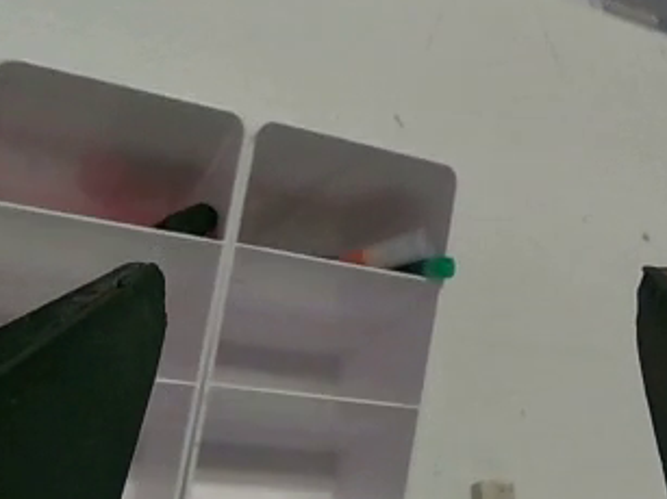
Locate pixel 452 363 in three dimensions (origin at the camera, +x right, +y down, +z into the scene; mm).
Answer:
(70, 66, 497)

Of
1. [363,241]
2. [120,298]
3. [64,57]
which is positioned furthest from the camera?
[64,57]

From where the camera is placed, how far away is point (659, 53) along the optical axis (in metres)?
0.709

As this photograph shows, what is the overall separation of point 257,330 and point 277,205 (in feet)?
0.233

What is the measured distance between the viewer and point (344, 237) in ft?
1.351

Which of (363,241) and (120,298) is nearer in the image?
(120,298)

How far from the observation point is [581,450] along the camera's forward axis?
507mm

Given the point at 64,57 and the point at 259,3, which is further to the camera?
the point at 259,3

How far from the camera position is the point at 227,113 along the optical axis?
341 millimetres

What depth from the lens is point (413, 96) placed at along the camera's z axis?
1.871ft

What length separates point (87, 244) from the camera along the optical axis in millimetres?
334

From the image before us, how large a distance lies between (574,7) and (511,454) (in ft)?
1.276

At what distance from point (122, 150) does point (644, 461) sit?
367mm

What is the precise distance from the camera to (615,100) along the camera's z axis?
2.159 ft

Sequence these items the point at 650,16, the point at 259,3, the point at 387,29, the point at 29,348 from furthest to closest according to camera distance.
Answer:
the point at 650,16
the point at 387,29
the point at 259,3
the point at 29,348

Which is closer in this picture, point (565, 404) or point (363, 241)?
point (363, 241)

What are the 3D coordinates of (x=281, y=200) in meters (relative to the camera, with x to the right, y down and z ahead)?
(-0.022, -0.022, 0.387)

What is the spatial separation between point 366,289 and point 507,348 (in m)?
0.171

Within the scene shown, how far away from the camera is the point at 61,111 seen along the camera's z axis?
33.4 cm

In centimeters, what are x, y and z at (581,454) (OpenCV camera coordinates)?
(14.9, 12.3, 50.7)

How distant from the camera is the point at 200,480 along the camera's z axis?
0.413m

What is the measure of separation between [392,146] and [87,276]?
0.247 meters

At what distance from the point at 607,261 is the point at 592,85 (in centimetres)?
15.7
